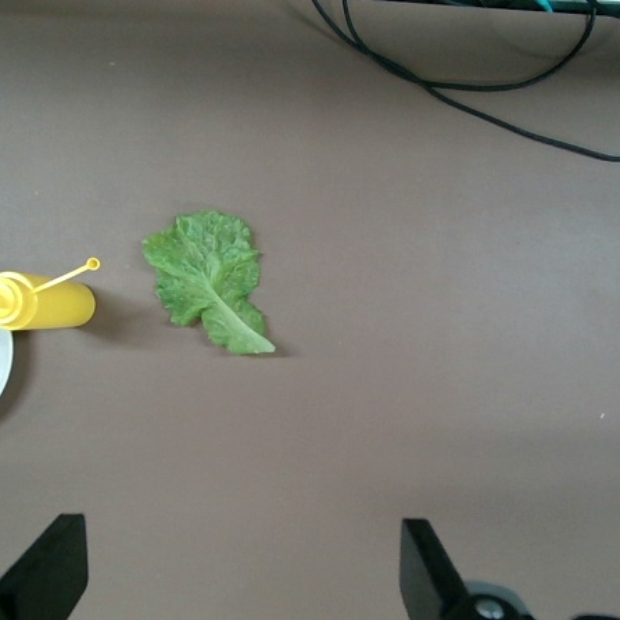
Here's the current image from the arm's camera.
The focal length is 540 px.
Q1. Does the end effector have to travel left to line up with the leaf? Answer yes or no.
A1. Yes

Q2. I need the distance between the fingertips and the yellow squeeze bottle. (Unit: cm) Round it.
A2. Measured from the fingertips, the yellow squeeze bottle is 34 cm away.

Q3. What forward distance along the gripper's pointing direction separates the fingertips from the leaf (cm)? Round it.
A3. To be level with the leaf, the gripper must still advance 40 cm.

